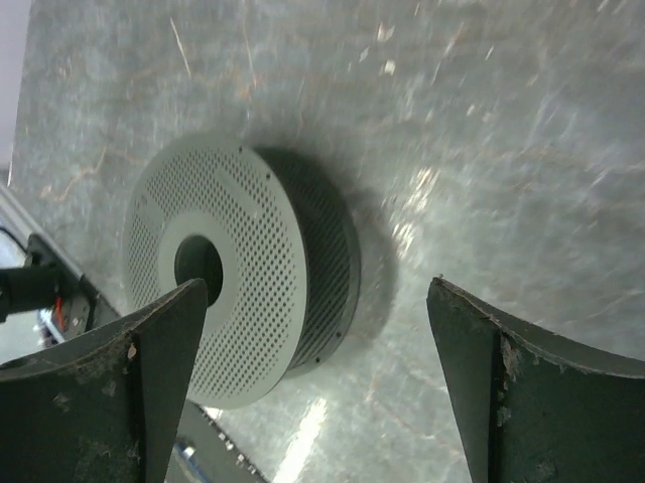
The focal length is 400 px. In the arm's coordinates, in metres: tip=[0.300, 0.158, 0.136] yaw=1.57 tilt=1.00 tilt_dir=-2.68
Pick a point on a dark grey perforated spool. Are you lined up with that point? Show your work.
Dark grey perforated spool: pixel (265, 226)
Going straight down, the gripper lands at: (428, 265)
Error right in the image ≈ -0.082 m
Error up in the image ≈ 0.026 m
Image right, in the arm's axes = (cos(yaw), sin(yaw)) = (cos(1.57), sin(1.57)) = (0.001, 1.000)
Image up, in the arm's axes = (-sin(yaw), cos(yaw)) = (-1.000, 0.001)
Move = error right × image right + error up × image up = -0.082 × (0.001, 1.000) + 0.026 × (-1.000, 0.001) = (-0.026, -0.082) m
Goal = tip + move = (0.300, 0.158) + (-0.026, -0.082) = (0.274, 0.076) m
Distance to move = √((-0.026)² + (-0.082)²) = 0.086 m
Lined up (within 0.02 m)? 0.086 ≥ 0.02, so no
